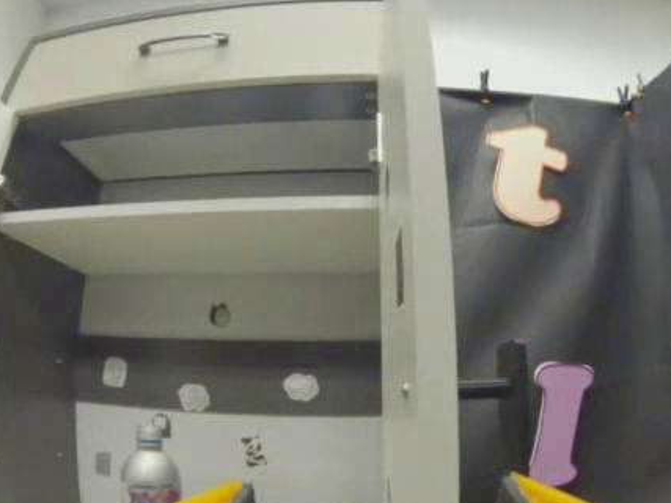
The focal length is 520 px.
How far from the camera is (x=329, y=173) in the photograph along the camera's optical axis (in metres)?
0.82

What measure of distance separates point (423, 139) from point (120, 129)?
1.855 ft

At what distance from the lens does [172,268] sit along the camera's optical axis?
75.1cm

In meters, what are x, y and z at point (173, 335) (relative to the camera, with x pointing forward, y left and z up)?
(0.751, 0.255, -0.145)

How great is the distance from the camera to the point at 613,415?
93.4 cm

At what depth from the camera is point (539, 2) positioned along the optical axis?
1.69 metres

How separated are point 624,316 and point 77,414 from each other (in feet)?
3.71

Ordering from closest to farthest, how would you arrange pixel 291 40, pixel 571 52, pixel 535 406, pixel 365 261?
1. pixel 291 40
2. pixel 365 261
3. pixel 535 406
4. pixel 571 52

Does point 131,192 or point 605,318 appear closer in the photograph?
point 131,192

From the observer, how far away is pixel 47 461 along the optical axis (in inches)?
23.34

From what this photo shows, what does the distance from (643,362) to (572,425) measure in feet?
0.76

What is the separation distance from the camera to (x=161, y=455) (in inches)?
18.28

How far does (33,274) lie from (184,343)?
26.3cm

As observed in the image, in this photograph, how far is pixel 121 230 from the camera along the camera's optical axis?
56.8 centimetres

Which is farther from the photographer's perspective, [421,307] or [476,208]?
[476,208]

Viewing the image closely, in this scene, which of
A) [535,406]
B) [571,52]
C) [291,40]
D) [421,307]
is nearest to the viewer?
[421,307]

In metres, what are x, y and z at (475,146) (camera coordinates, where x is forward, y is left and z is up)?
(1.188, -0.341, 0.297)

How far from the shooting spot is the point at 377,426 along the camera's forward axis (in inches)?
27.40

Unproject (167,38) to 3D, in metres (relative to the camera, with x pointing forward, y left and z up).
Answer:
(0.579, 0.221, 0.316)

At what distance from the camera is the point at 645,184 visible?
3.596ft

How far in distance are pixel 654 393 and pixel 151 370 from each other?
103.2cm

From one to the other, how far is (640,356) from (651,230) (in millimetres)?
349

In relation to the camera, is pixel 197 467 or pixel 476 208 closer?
pixel 197 467
